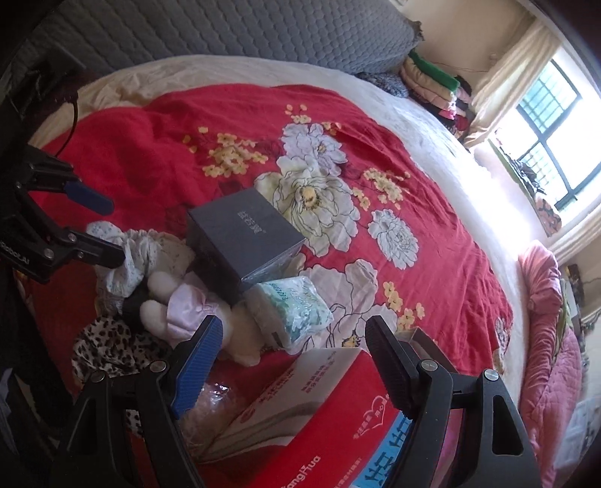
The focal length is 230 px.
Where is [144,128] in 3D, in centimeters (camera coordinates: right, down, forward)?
(-22.5, -19.0, 25.0)

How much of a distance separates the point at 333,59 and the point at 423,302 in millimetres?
1086

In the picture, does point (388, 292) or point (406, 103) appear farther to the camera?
point (406, 103)

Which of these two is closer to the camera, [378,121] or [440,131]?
[378,121]

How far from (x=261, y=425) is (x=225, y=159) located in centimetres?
29.8

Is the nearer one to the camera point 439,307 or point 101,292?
point 101,292

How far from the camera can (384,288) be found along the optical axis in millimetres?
280

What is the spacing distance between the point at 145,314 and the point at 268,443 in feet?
0.371

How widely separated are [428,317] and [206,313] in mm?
300

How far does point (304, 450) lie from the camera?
0.095 m

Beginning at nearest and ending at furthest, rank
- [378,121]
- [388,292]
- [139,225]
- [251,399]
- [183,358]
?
1. [183,358]
2. [251,399]
3. [139,225]
4. [388,292]
5. [378,121]

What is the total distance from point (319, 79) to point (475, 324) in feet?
2.661

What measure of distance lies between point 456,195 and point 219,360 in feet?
2.478

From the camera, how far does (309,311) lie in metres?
0.184

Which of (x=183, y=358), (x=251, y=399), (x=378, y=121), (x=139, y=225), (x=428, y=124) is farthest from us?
(x=428, y=124)

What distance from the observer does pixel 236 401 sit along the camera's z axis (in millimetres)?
154

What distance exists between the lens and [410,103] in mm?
1064

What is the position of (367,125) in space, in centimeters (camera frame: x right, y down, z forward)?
(17.5, -32.1, 48.4)

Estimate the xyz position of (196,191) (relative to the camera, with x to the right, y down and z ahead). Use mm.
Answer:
(-116, -77, 247)

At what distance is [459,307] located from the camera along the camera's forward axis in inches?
12.92

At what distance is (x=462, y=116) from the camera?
4.838ft

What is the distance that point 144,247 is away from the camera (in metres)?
0.152

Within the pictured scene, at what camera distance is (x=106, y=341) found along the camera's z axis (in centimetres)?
12.6
